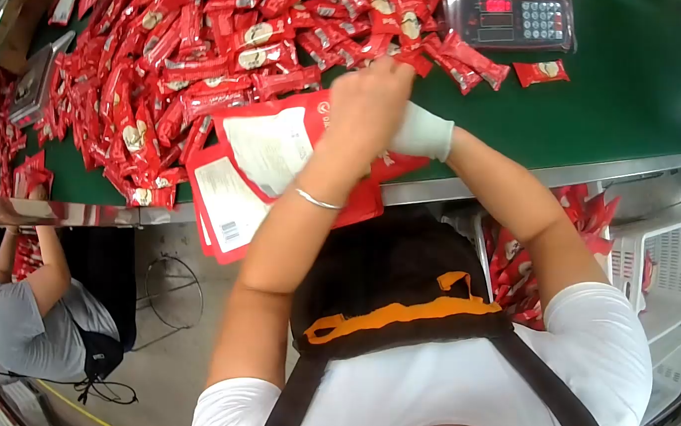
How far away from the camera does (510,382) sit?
7.35 inches

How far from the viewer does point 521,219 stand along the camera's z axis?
1.153 feet

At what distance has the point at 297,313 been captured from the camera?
582 mm

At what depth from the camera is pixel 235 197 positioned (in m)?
0.535

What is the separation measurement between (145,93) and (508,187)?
2.141 feet

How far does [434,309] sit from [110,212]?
68.0 centimetres

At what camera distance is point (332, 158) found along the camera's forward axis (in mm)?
294

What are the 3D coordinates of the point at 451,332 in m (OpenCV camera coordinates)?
(0.104, 0.116, 0.262)

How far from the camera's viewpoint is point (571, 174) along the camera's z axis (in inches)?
19.39

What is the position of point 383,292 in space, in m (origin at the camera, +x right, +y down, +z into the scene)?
(0.071, 0.136, 0.502)

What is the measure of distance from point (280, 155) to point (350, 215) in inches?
6.14

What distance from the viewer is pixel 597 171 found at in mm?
485

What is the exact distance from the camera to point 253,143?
396 mm

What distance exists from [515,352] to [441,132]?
0.253 metres

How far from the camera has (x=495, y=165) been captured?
13.37 inches

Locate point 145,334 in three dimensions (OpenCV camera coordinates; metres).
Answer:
(-0.975, 0.633, 1.218)

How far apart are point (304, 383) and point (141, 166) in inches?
18.77

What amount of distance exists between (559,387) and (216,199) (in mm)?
555
